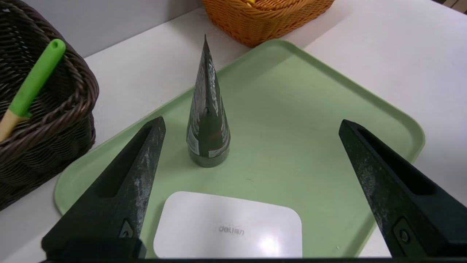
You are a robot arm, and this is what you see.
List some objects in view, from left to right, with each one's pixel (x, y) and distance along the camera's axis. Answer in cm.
- green handled peeler: [17, 111]; 20.7 cm
- dark brown wicker basket: [60, 129]; 17.8 cm
- dark green squeeze tube: [208, 134]; 19.7 cm
- orange wicker basket: [251, 25]; 33.7 cm
- green tray: [285, 108]; 32.3 cm

